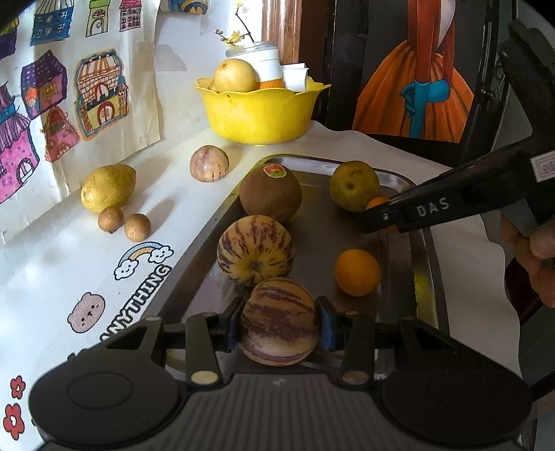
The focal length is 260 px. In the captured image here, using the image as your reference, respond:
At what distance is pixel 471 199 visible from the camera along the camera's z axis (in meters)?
0.097

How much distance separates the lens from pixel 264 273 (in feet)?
0.547

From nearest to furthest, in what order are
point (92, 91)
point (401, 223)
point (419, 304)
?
point (401, 223), point (419, 304), point (92, 91)

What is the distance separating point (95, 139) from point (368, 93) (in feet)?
2.350

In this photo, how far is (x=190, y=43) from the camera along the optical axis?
31.7 centimetres

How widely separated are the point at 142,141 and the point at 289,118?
21.6 cm

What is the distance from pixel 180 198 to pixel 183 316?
0.155 m

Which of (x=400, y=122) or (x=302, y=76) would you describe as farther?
(x=400, y=122)

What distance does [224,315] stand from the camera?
4.50 inches

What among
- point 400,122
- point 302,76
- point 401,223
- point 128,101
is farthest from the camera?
point 400,122

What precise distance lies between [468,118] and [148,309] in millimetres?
1238

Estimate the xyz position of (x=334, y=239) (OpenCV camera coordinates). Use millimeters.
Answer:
(50, -1, 233)

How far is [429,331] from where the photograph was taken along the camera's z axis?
81 mm

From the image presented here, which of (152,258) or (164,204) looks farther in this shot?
(164,204)

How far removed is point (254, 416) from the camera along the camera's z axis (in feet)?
0.144

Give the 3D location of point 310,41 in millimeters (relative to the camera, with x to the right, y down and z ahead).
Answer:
(67, -429, 432)

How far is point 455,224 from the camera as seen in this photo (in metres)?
0.261

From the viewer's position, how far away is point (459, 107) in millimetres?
743

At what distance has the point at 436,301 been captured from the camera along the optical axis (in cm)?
16.4

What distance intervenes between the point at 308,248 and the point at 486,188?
15.6 cm

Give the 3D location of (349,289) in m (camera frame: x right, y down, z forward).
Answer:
(0.049, 0.034, 0.174)

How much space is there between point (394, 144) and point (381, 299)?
0.796m

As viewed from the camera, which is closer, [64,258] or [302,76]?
[64,258]
